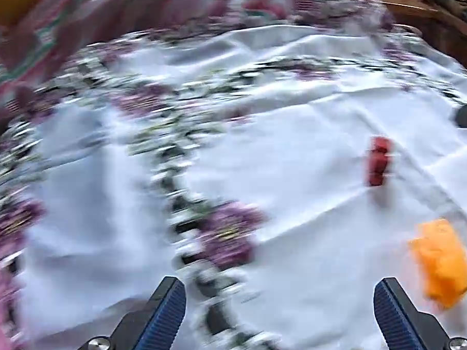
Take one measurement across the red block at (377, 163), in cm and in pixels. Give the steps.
True size ≈ 4.7 cm
Edge pixels: (376, 187), (380, 136)
Size in pixels = √((380 - 376)² + (187 - 136)²) = 51 px
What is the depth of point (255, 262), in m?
0.213
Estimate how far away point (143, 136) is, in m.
0.291
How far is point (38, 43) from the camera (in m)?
0.433
